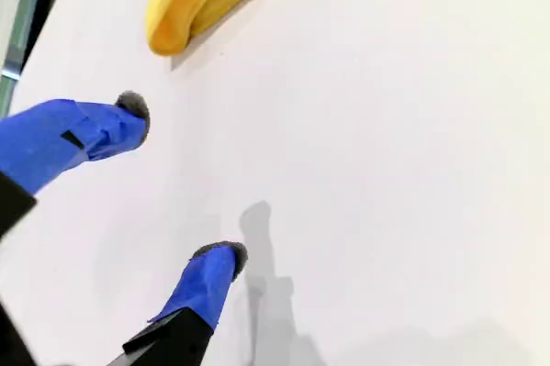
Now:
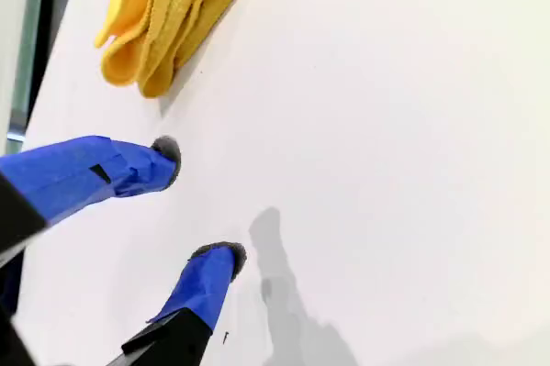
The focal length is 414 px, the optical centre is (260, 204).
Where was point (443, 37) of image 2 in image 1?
[516, 96]
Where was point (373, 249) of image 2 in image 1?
[403, 292]
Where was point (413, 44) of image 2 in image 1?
[483, 95]
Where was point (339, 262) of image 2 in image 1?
[365, 296]
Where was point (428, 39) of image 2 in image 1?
[500, 95]
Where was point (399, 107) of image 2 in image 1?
[456, 157]
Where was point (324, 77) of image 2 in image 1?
[380, 105]
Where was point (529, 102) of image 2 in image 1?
out of view
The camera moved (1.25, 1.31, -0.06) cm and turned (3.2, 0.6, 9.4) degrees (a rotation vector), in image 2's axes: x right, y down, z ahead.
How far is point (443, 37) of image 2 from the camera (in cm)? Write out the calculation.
Match in image 1: (516, 96)
Lens distortion: small
Without the rotation = (516, 96) rotated by (-3.2, -0.6, -9.4) degrees = (487, 82)
Shift in y = 82 - 37 = 45 px
Pixels from centre = 82 - 204 = -122 px
Depth = (focal length × move down - pixels from centre × move ahead) / shift = (414 × 1.31 - (-122) × (-0.06)) / 45 = (542.34 - 7.32) / 45 = 535.02 / 45 = 11.9 cm
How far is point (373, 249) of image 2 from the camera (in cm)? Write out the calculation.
Match in image 1: (403, 292)
Lens distortion: small
Without the rotation = (403, 292) rotated by (-3.2, -0.6, -9.4) degrees = (414, 291)
Shift in y = 291 - 249 = 42 px
Pixels from centre = 291 - 204 = 87 px
Depth = (focal length × move down - pixels from centre × move ahead) / shift = (414 × 1.31 - 87 × (-0.06)) / 42 = (542.34 - (-5.22)) / 42 = 547.56 / 42 = 13.0 cm
